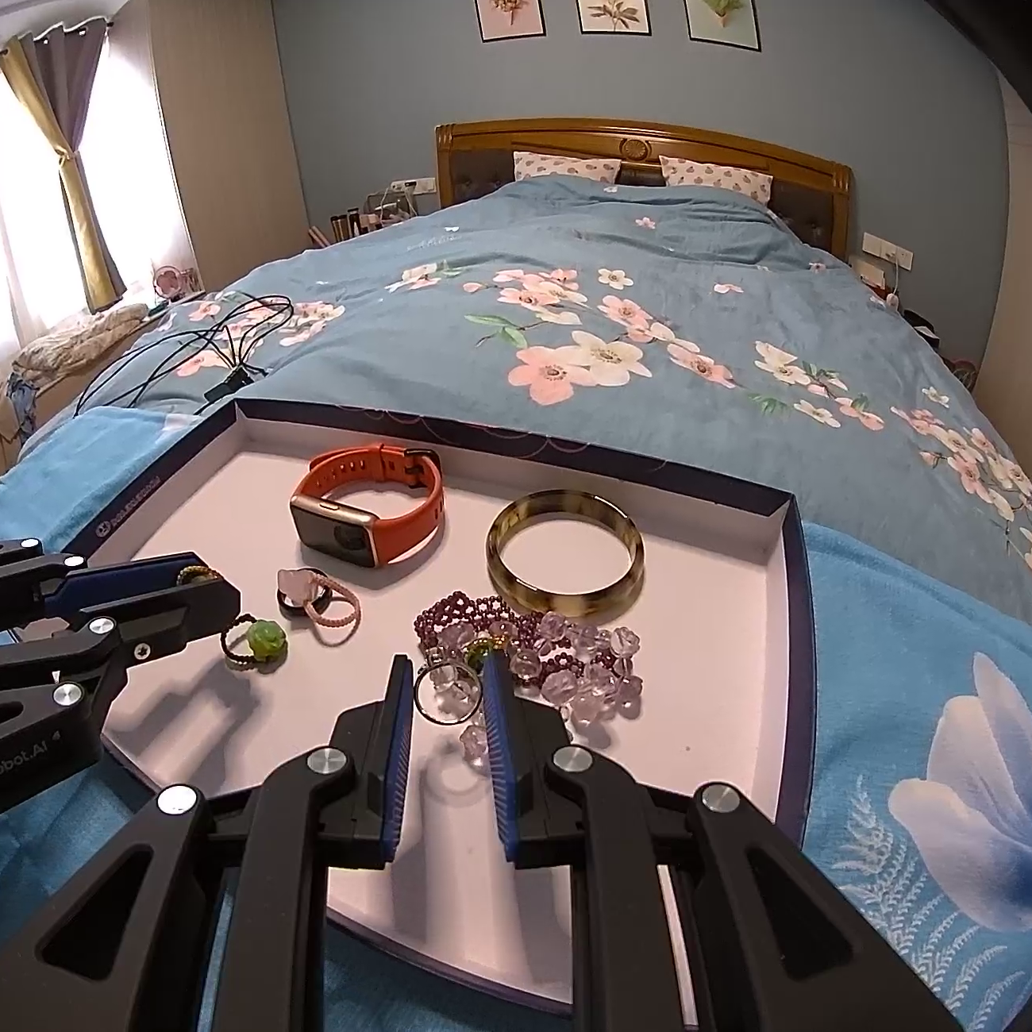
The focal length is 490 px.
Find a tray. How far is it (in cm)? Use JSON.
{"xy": [722, 614], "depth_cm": 16.2}
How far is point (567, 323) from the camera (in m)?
0.476
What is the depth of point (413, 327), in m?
0.488
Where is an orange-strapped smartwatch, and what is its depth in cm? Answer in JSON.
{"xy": [356, 535], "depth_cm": 18.7}
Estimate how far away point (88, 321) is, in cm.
160.5
